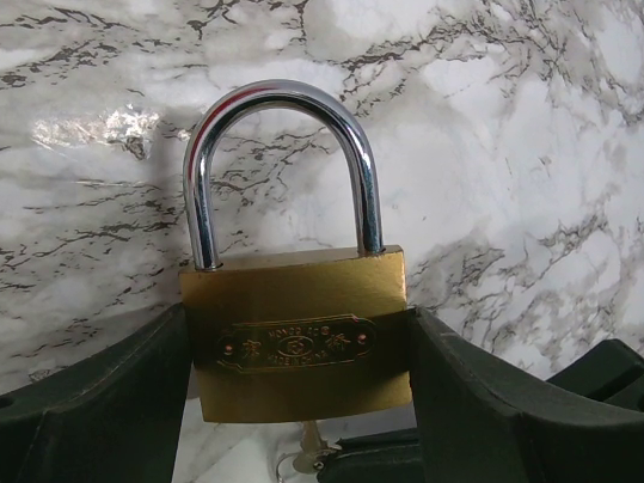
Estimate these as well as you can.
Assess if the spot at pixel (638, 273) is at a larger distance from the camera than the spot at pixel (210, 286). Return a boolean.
true
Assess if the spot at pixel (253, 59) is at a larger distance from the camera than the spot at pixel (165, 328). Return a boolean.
true
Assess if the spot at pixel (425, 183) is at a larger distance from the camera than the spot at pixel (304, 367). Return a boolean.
true
